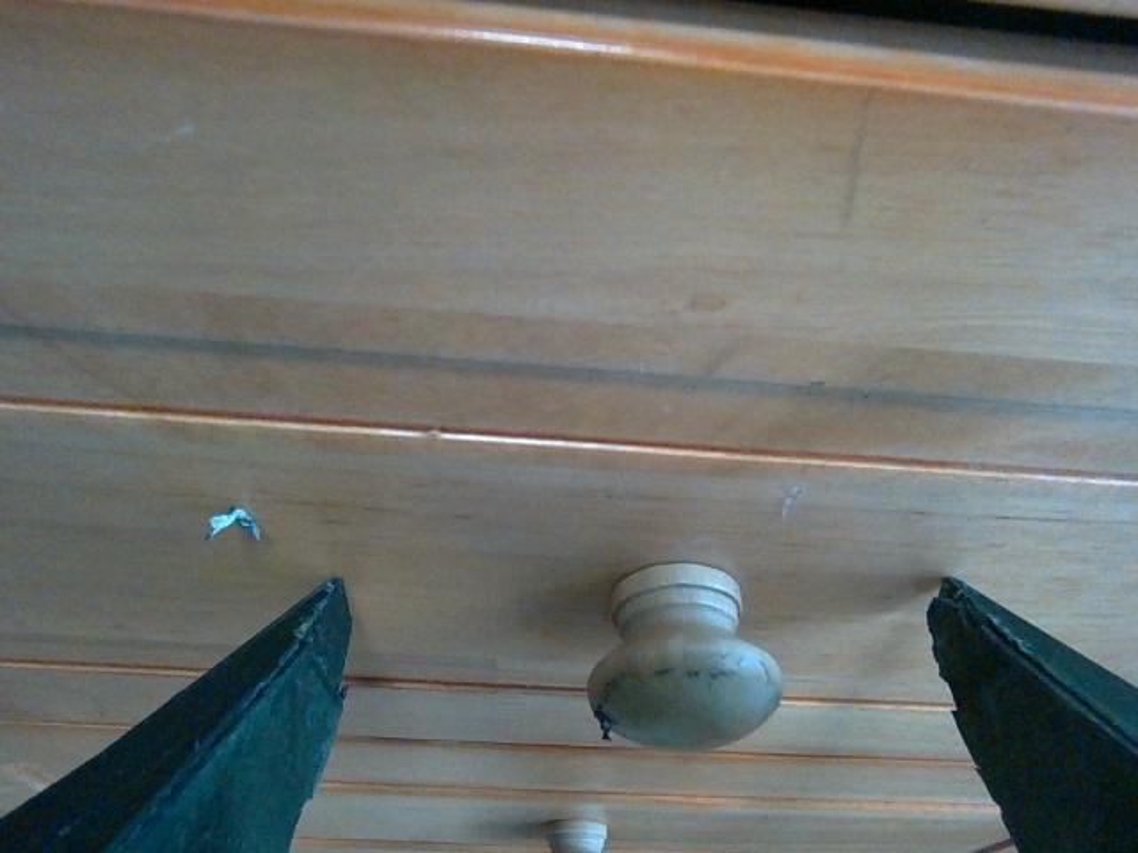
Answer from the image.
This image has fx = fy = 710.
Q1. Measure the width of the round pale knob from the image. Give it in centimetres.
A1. 2.0

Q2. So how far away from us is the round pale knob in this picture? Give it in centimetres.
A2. 8.5

